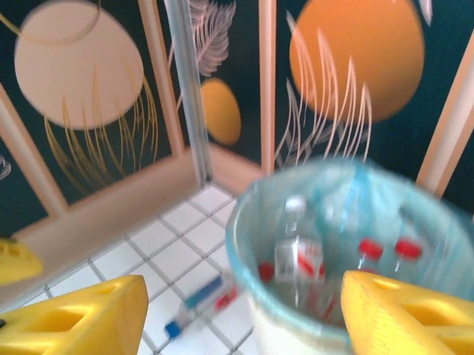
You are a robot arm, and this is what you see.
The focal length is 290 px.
Q1. Along the gripper's pointing direction, would the white cap at (295, 203) lie beyond a 17 cm advance? (yes/no)
A1. yes

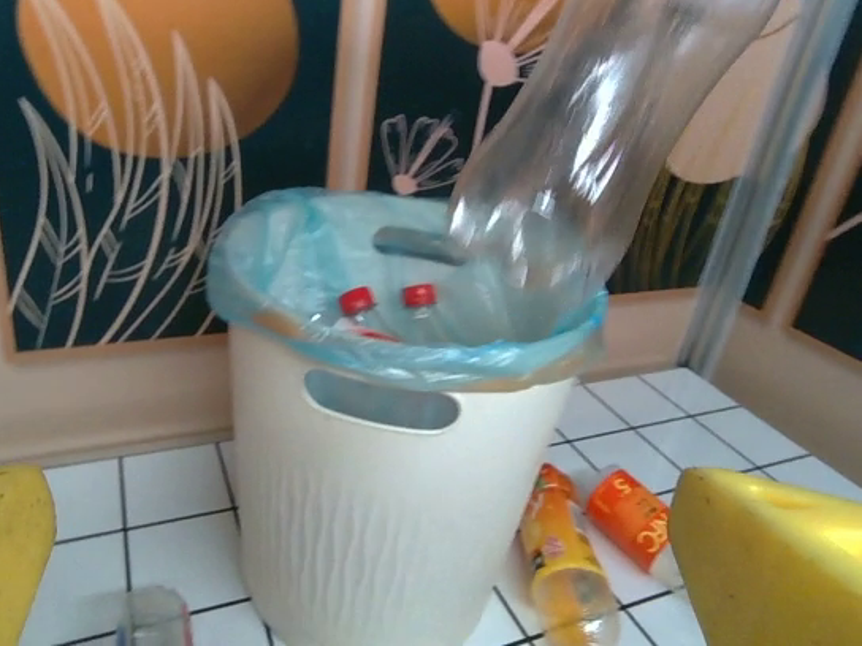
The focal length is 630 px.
Q2. Along the gripper's pointing direction, would the bin at (384, 472) lie beyond a 30 cm advance? (yes/no)
A2. no

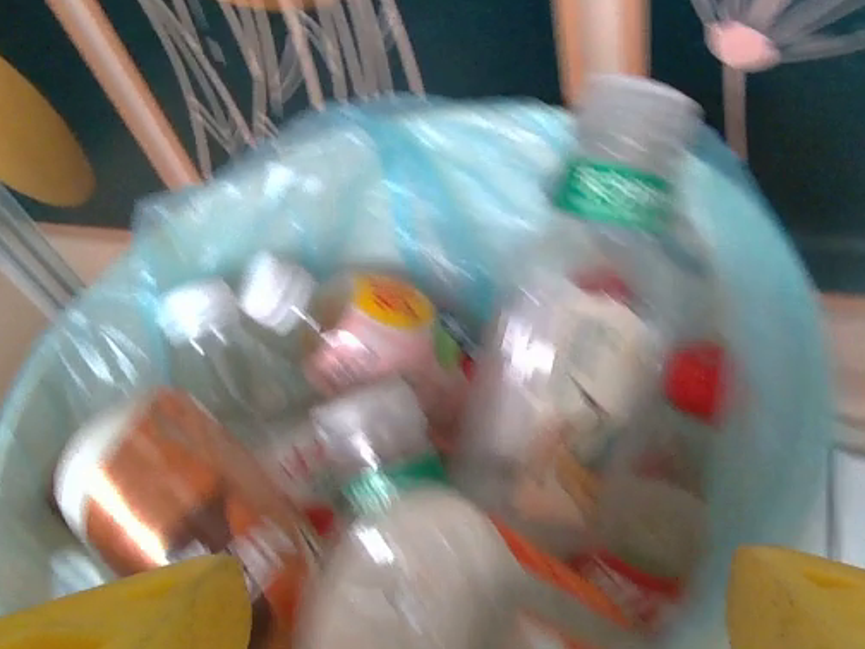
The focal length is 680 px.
Q3. Along the gripper's pointing direction, would the green label at (610, 193) lie beyond a 10 cm advance? (yes/no)
A3. yes

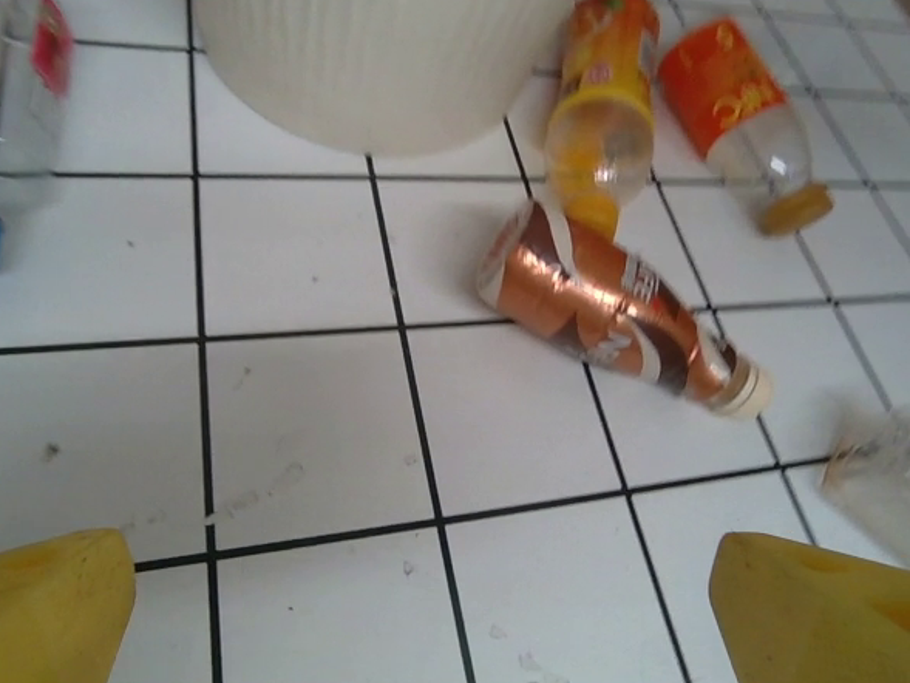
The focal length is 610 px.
Q4. Along the gripper's pointing direction, would the yellow bottle at (598, 138) lie beyond a 50 cm advance? (yes/no)
A4. no

